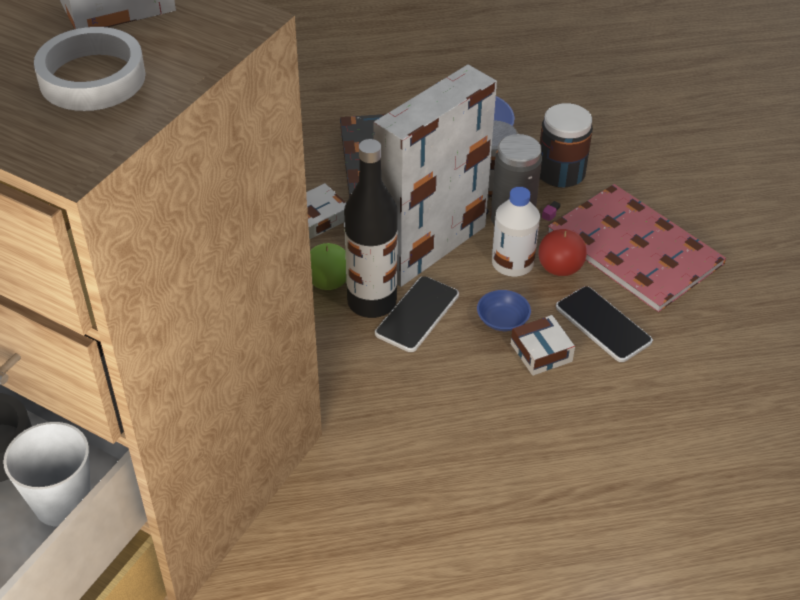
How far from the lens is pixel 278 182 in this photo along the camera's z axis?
126.4 cm

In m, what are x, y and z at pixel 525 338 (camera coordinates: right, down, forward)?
(0.182, 0.056, 1.730)

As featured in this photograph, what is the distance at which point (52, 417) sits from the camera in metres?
1.421

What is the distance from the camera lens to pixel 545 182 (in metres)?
2.013

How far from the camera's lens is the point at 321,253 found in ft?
5.918

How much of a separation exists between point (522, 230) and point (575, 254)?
3.70 inches

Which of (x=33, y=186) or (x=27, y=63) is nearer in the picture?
(x=33, y=186)

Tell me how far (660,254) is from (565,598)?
2.077 feet

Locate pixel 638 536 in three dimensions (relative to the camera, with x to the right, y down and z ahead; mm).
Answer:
(308, 306, 1541)

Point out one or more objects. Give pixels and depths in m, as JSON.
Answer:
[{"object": "bottle", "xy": [515, 234], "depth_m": 1.802}]

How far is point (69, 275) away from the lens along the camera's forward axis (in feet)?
3.407

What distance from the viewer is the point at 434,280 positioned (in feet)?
6.062

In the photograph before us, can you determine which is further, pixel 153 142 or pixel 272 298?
pixel 272 298

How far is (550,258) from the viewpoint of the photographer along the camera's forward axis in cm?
182.7

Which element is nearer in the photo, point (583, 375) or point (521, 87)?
point (583, 375)

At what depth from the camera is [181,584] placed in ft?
4.694

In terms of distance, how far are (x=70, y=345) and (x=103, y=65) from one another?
0.263 metres

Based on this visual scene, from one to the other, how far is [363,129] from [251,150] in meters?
0.913
